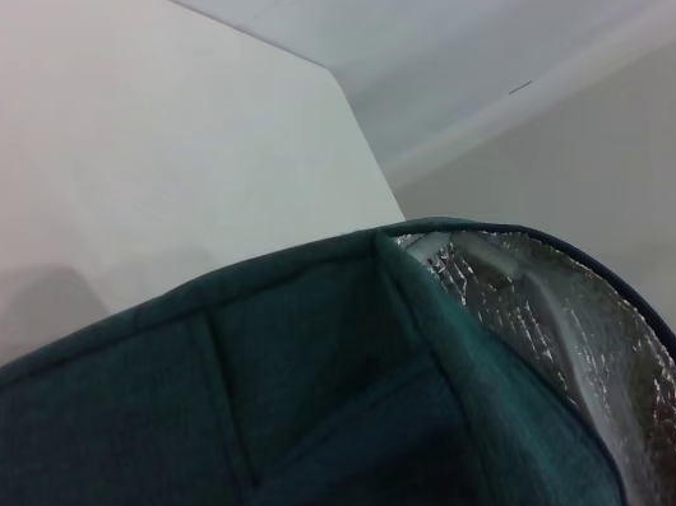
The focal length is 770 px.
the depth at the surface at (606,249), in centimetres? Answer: approx. 143.1 centimetres
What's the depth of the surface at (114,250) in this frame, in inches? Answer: approx. 15.2 inches
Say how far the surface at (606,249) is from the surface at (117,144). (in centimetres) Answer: approx. 117.7 centimetres
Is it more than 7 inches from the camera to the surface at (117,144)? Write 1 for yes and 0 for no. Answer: 1
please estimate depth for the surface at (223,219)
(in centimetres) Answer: approx. 49.3 centimetres
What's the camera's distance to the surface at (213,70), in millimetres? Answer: approx. 575 millimetres
